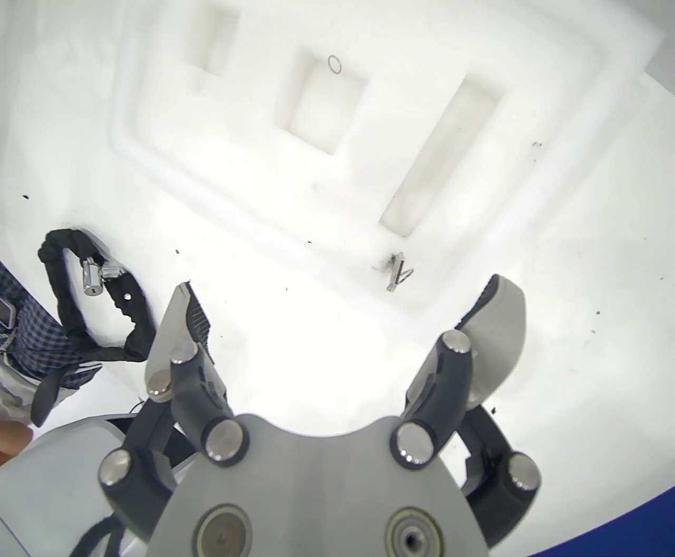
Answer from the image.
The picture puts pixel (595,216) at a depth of 150 mm.
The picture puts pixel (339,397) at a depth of 262 mm.
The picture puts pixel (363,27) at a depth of 134 mm.
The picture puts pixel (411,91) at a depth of 138 mm.
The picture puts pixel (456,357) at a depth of 76 mm.
